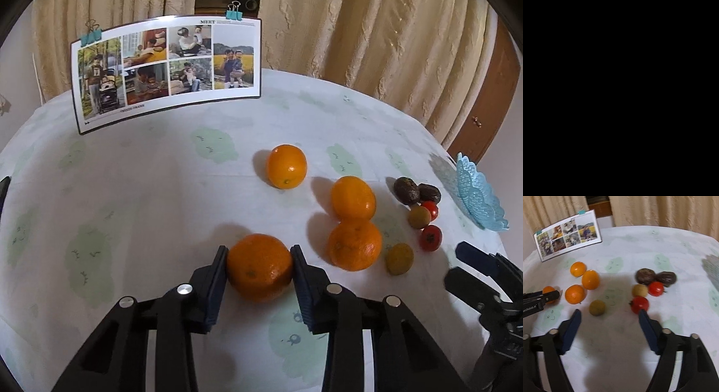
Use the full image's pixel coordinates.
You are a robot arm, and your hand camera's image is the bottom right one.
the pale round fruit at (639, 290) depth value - 16.7 centimetres
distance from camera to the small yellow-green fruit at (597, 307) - 16.0 centimetres
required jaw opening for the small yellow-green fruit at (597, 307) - 2.8 centimetres
